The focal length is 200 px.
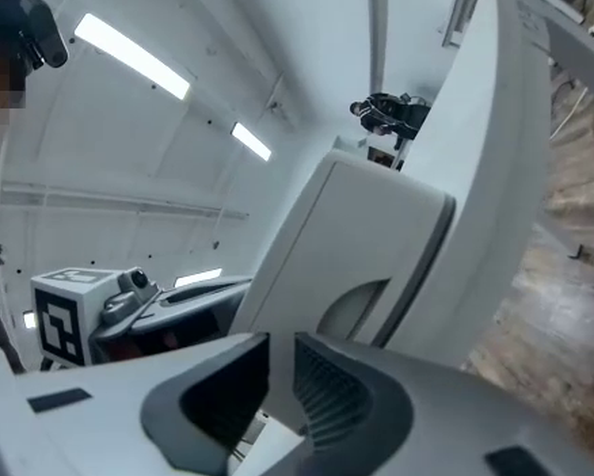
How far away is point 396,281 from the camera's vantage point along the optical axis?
0.368ft

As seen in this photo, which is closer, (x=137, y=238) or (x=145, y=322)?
(x=145, y=322)

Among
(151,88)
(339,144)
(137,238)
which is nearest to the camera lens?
(151,88)

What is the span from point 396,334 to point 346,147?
5.181m

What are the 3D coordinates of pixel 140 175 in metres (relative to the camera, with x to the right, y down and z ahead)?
(-2.055, -0.819, 2.196)

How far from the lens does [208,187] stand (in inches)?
134.56

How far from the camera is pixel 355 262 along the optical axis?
0.118m

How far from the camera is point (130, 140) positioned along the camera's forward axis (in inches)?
72.75

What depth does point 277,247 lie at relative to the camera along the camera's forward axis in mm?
129

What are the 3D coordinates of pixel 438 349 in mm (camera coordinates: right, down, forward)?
(84, 66, 101)

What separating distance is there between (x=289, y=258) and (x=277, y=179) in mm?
4787

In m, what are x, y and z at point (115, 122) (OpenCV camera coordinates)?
(-1.976, -1.271, 1.577)

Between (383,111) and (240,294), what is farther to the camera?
(383,111)

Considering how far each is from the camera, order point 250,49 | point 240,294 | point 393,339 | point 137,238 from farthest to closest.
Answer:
point 137,238 > point 250,49 > point 240,294 > point 393,339

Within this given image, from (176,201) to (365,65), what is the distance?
11.149 ft

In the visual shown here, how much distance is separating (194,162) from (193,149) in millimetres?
209

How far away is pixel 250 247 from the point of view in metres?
4.952

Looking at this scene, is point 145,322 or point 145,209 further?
point 145,209

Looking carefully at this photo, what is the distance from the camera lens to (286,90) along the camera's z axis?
3448 mm

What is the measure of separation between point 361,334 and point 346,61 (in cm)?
324.2

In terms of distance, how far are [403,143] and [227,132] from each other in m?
2.753

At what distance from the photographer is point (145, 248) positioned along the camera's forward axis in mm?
2906

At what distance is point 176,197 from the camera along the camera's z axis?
2.915m
